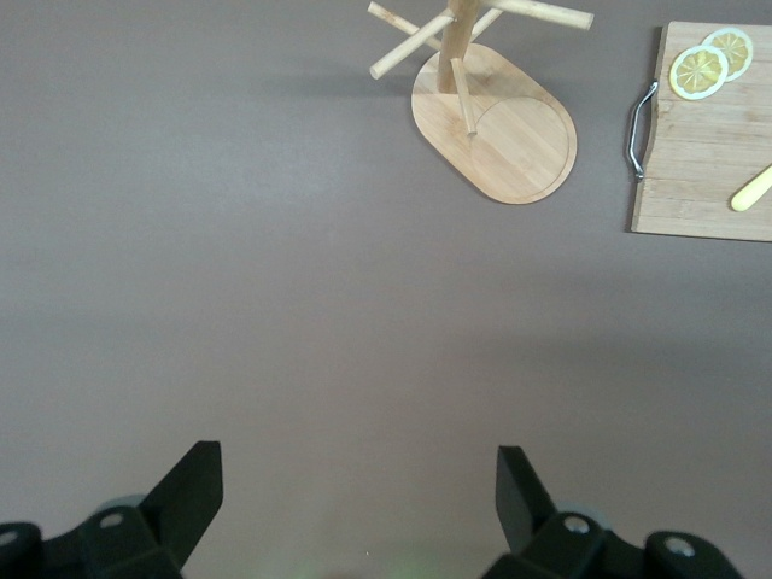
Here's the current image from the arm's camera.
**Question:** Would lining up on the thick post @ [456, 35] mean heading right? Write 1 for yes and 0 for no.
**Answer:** 1

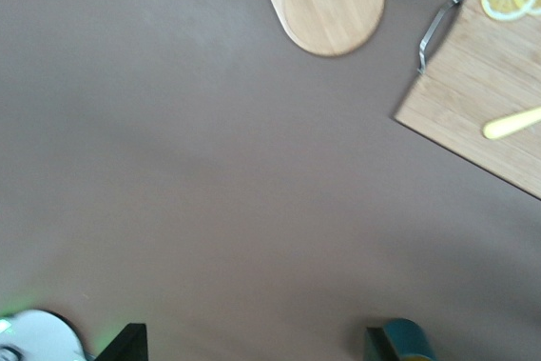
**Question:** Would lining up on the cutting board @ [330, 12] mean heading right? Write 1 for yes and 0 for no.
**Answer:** 1

